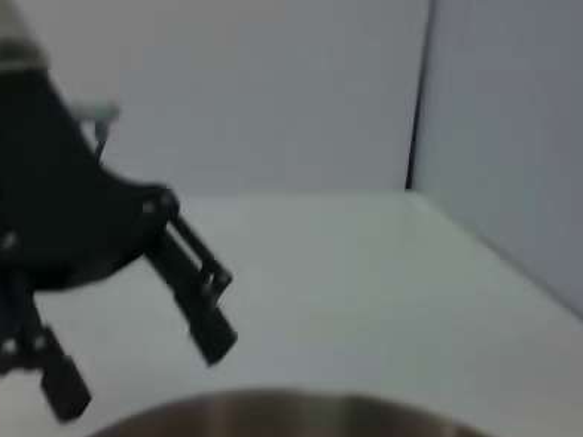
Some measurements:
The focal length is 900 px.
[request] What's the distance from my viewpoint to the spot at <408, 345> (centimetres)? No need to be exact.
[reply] Roughly 62 cm.
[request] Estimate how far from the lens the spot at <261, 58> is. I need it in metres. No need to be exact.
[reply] Approximately 0.84 m.
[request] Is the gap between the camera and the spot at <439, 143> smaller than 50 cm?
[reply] No
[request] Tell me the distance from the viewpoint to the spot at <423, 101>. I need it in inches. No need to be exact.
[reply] 36 in from the camera.
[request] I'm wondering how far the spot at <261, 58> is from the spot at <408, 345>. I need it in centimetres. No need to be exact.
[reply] I get 34 cm.
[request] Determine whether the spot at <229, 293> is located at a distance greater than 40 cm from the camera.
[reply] Yes
